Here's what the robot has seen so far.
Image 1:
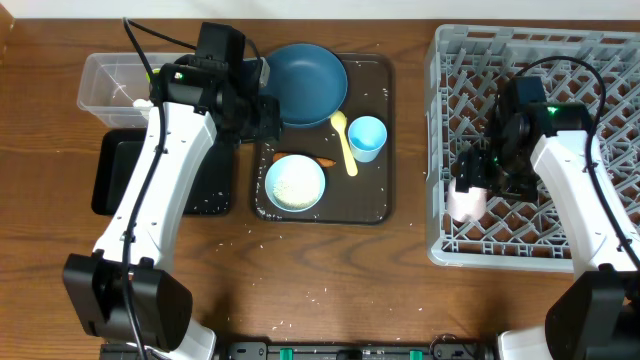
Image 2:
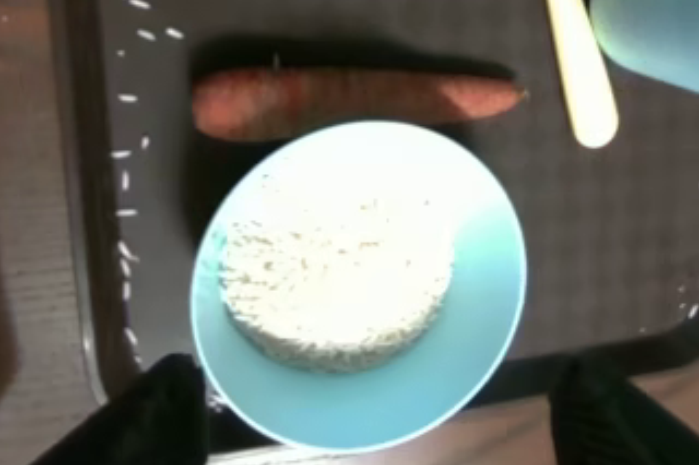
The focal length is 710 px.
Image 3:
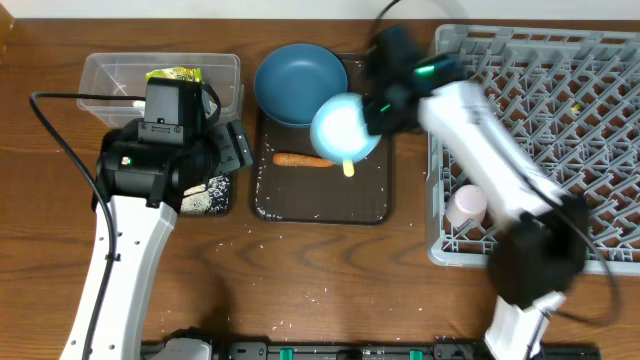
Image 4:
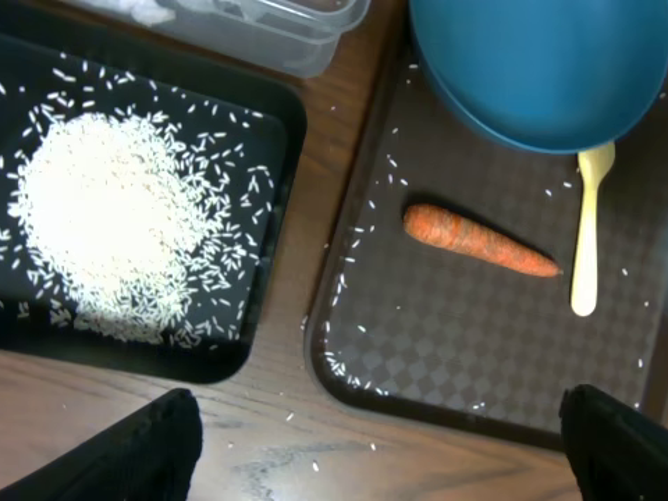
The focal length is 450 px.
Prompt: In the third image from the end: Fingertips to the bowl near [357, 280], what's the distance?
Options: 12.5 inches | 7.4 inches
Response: 7.4 inches

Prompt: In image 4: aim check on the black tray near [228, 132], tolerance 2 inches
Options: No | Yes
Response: No

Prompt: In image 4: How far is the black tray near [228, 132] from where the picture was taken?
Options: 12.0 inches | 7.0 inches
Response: 12.0 inches

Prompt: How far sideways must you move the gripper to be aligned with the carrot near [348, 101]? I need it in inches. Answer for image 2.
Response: left 0.3 inches

